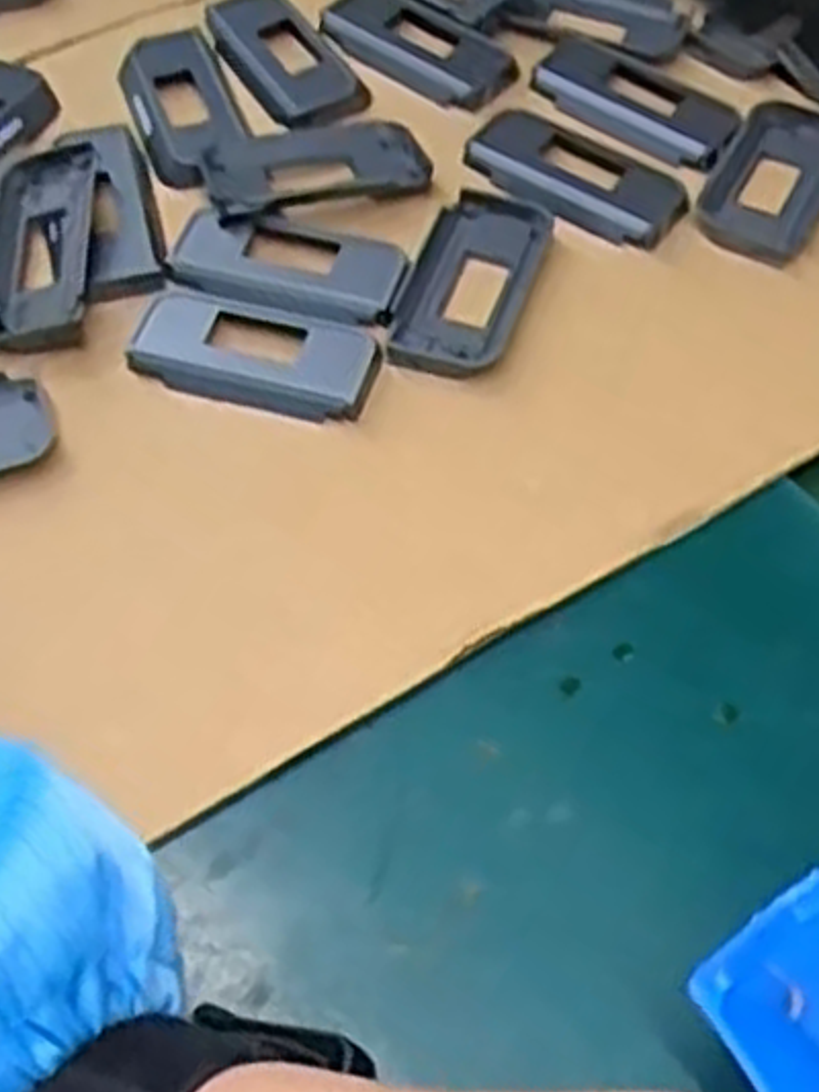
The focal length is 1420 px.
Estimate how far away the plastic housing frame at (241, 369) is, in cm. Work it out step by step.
Edge pixels: (136, 328), (372, 382)
Actual size ≈ 7.4 cm
Apparent size = sqrt((372 - 136)^2 + (382 - 328)^2) = 242 px
Distance from the camera = focal length * actual size / apparent size = 1420 * 7.4 / 242 = 43.4 cm
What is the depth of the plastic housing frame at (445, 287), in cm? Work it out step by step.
Edge pixels: (504, 198), (434, 375)
Actual size ≈ 6.0 cm
Apparent size = sqrt((504 - 434)^2 + (375 - 198)^2) = 190 px
Distance from the camera = focal length * actual size / apparent size = 1420 * 6.0 / 190 = 44.8 cm
